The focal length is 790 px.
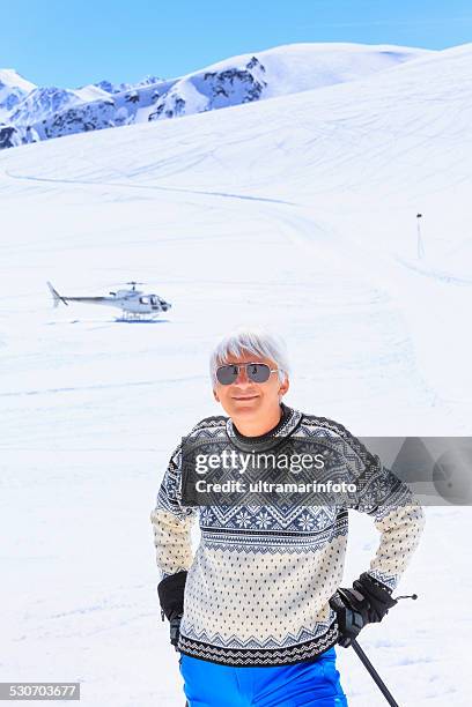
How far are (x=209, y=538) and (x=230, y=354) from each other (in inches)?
20.3

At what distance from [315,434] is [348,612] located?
52cm

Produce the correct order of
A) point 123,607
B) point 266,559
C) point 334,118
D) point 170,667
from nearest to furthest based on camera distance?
1. point 266,559
2. point 170,667
3. point 123,607
4. point 334,118

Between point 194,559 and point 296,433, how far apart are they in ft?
1.54

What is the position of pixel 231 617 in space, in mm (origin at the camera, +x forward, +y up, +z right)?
(2133, -718, -11)

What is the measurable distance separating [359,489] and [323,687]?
0.53 meters

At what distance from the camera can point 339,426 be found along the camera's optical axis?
88.1 inches

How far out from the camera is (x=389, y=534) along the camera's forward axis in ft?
7.43

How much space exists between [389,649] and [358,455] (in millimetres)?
1711

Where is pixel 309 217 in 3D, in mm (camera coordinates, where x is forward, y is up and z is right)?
(32469, 5620, 3037)

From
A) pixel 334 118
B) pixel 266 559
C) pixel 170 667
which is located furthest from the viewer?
pixel 334 118

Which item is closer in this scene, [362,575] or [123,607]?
[362,575]

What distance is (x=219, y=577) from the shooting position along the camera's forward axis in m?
2.14

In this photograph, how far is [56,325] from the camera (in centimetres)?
1686

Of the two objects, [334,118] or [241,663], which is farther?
[334,118]

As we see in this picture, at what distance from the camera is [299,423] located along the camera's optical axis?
87.6 inches

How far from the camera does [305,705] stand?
6.66 ft

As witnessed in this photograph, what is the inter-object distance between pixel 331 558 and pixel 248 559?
0.79 feet

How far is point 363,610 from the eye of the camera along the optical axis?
224 cm

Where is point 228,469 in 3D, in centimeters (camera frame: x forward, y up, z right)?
(222, -33, -2)

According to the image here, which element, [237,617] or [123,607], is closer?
[237,617]

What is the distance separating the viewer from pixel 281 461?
7.20 feet

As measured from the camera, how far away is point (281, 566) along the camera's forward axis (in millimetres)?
2107
